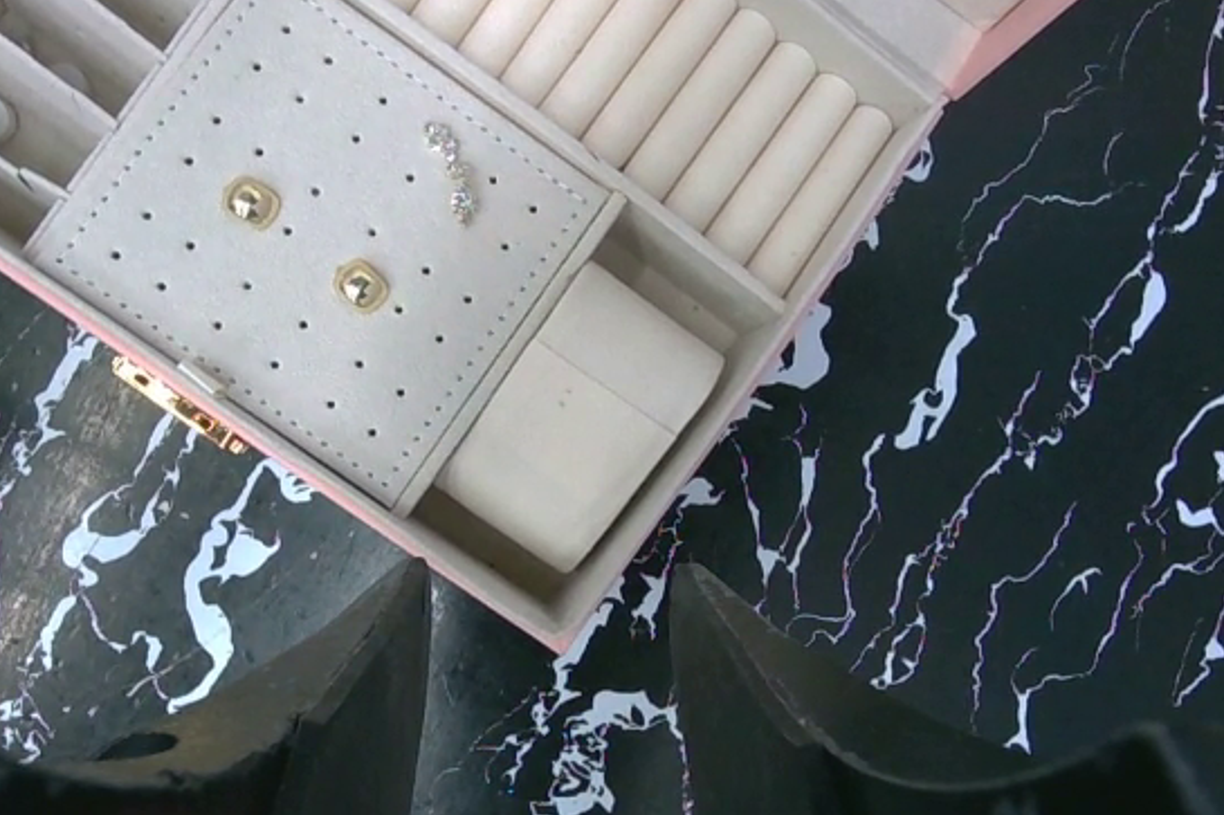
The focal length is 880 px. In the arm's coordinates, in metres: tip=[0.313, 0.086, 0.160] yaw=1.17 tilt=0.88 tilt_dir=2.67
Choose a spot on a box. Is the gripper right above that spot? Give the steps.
Box: at (84, 16)
Spot straight below the gripper: (527, 543)
Gap right in the image ≈ -0.108 m
Gap up in the image ≈ 0.130 m
Image right, in the arm's axes = (cos(yaw), sin(yaw)) = (cos(1.17), sin(1.17)) = (0.390, 0.921)
Image up, in the arm's axes = (-sin(yaw), cos(yaw)) = (-0.921, 0.390)
Move = gap right * image right + gap up * image up = -0.108 * (0.390, 0.921) + 0.130 * (-0.921, 0.390) = (-0.162, -0.049) m
New position = tip + move = (0.313, 0.086) + (-0.162, -0.049) = (0.151, 0.037) m
Distance to move = sqrt((-0.162)^2 + (-0.049)^2) = 0.169 m
Lined up (within 0.02 m)? 0.169 >= 0.02, so no
